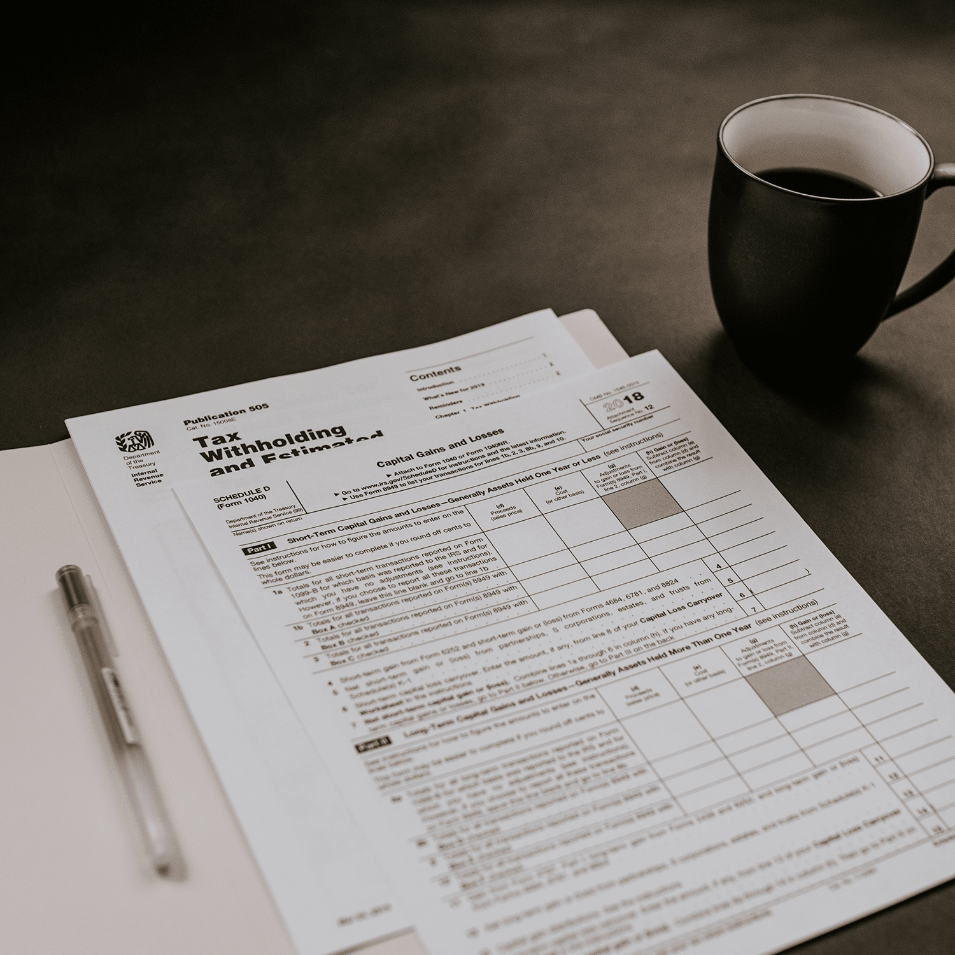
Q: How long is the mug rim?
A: about 9.2 centimeters
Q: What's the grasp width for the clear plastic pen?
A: about 0.9 centimeters
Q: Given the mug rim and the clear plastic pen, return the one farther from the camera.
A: the mug rim
